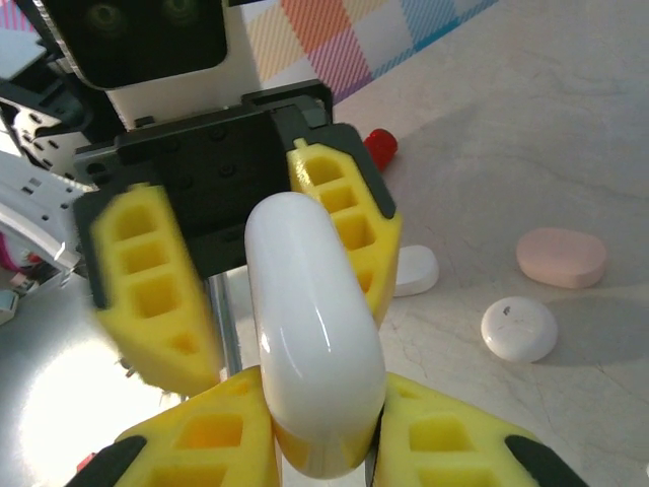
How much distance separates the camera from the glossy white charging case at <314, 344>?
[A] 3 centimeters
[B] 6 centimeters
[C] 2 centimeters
B
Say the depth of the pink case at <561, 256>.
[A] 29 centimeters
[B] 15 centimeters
A
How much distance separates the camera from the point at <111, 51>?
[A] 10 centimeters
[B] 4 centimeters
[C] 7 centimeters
A
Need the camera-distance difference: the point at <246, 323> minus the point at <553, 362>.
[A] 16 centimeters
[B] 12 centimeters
A
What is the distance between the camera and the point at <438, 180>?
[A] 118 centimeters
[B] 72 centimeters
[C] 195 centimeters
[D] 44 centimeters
D
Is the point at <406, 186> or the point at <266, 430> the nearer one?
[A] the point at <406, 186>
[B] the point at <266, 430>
B
